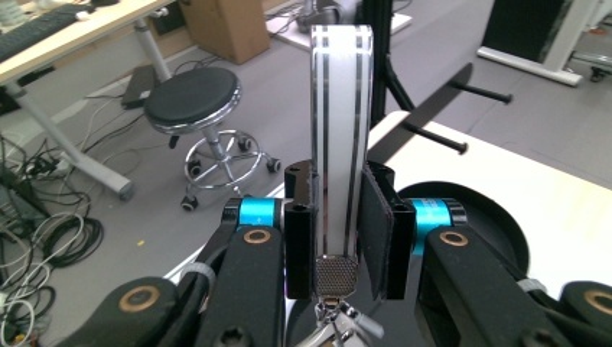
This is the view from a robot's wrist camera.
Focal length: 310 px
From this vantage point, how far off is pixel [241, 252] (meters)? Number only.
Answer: 0.066
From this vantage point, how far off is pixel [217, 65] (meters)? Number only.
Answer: 2.069
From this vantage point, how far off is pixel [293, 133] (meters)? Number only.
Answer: 1.489
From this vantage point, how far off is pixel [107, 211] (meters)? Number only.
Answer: 1.295
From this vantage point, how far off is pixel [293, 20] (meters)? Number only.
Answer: 2.327
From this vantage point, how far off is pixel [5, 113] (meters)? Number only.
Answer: 1.876
